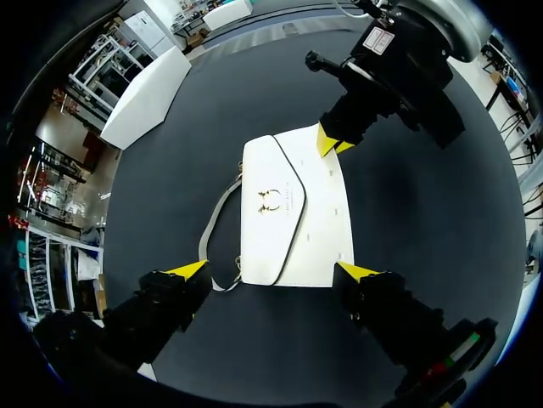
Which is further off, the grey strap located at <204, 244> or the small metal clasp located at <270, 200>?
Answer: The more distant is the grey strap.
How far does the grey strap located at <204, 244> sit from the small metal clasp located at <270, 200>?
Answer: They're about 15.4 centimetres apart.
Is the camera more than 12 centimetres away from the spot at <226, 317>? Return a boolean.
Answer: true
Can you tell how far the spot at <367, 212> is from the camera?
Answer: Looks like 22.7 centimetres.
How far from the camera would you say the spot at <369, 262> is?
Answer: Around 20.8 centimetres.
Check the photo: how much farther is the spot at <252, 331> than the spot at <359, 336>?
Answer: 4.7 centimetres farther.
